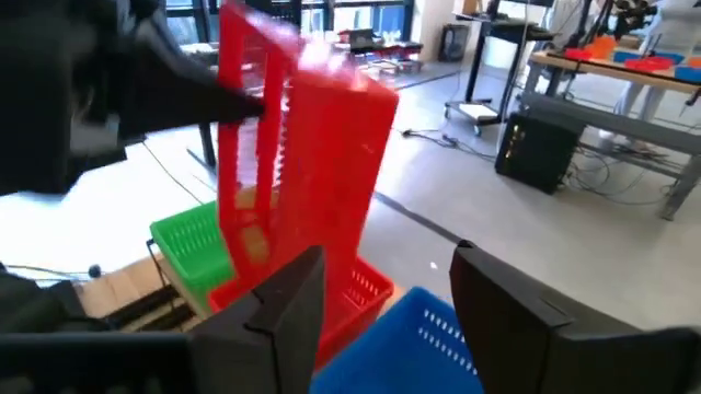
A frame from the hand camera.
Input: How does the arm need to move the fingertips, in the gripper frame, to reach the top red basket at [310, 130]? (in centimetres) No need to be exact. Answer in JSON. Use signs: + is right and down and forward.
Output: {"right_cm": -3, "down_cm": -3, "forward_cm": 5}
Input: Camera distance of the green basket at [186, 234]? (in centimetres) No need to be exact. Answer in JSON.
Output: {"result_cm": 44}
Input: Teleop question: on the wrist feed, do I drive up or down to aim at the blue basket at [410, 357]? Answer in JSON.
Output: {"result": "down"}
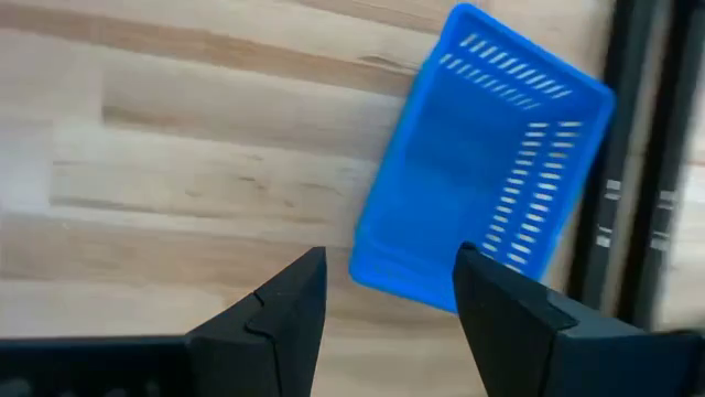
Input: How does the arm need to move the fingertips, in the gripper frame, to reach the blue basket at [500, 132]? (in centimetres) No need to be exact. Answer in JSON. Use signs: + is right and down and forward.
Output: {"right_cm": 9, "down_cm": -1, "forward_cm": 17}
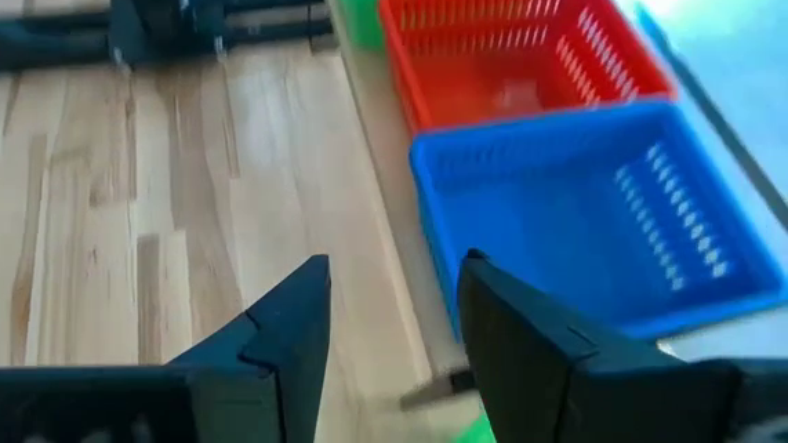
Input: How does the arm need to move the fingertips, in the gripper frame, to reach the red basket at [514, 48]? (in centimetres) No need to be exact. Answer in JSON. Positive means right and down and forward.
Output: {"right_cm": 11, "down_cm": -4, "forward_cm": 28}
